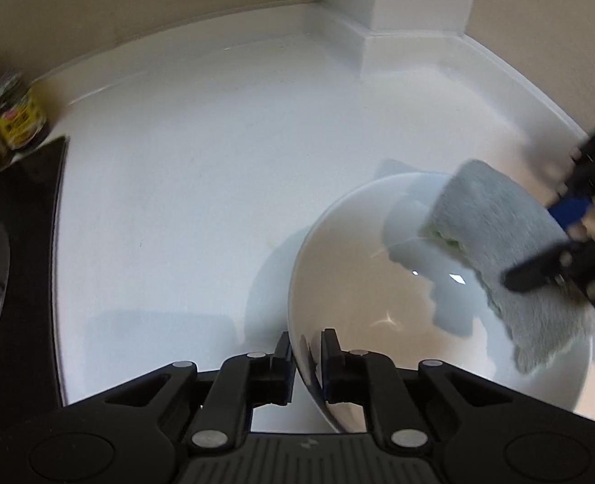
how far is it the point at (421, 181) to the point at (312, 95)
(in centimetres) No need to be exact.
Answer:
Close to 25 centimetres.
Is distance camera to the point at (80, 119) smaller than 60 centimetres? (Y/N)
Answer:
Y
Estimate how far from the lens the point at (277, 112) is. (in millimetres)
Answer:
Looks like 328 millimetres.
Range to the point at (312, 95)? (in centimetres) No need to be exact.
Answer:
Approximately 35 centimetres.
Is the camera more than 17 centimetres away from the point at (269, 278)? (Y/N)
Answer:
Y
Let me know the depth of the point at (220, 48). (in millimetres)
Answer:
It's roughly 407 millimetres from the lens.
